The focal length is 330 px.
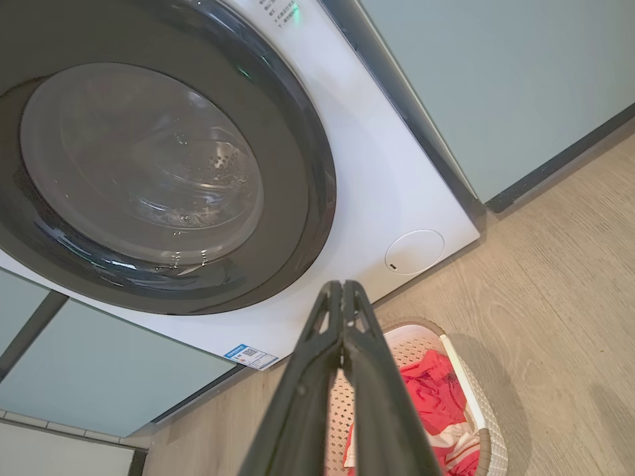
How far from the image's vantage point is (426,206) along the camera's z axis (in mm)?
519

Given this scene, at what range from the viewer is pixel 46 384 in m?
0.76

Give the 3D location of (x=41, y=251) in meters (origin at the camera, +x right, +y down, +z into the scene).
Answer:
(-0.396, 0.019, 0.481)

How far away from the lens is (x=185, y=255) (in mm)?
548

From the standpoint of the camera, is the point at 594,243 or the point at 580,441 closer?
the point at 580,441

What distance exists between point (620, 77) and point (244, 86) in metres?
0.53

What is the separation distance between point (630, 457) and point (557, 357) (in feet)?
0.42

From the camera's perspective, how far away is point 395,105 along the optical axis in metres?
0.42

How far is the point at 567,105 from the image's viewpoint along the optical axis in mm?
446

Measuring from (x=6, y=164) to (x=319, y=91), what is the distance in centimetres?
39.6

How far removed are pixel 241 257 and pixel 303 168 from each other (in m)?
0.20

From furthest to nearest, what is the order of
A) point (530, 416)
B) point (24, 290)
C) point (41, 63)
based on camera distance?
point (24, 290)
point (530, 416)
point (41, 63)

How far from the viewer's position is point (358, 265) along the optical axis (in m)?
0.59

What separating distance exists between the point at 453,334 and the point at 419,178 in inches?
10.84

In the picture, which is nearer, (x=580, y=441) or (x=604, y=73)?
(x=580, y=441)

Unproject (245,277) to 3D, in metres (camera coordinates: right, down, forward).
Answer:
(-0.118, 0.065, 0.542)

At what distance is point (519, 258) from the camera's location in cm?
53.7

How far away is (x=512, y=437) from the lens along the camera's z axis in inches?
16.15

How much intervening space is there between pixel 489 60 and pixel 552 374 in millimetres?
428

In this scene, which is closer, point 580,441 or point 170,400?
point 580,441

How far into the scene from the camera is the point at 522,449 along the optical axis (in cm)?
39.6

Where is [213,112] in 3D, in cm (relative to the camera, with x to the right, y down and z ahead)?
(-13.1, -15.9, 41.6)

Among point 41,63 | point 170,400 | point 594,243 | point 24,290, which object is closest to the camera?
point 41,63
